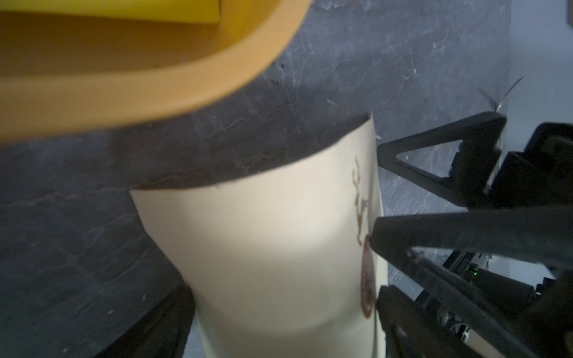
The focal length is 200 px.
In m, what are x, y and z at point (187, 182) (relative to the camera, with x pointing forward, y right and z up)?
(0.092, -0.045, -0.001)

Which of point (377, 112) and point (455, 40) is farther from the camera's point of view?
point (455, 40)

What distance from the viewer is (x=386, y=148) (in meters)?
0.16

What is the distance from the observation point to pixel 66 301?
74 millimetres

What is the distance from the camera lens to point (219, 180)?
10.0cm

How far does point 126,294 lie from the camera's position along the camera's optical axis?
0.08m

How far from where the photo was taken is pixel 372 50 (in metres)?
0.15

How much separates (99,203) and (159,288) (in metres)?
0.04

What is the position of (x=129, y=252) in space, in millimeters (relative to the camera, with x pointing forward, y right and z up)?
(83, -64, -28)

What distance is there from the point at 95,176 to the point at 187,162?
3.2 centimetres

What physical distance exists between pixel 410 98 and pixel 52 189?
0.815 ft

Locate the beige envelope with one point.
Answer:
(263,248)

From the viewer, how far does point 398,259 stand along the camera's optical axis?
0.10 meters

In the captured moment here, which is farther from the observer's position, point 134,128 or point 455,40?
point 455,40

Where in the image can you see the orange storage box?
(155, 102)

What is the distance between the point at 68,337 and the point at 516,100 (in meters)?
0.63

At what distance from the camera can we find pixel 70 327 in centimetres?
7.5

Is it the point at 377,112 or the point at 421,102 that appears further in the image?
the point at 421,102

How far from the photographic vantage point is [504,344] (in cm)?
8.1
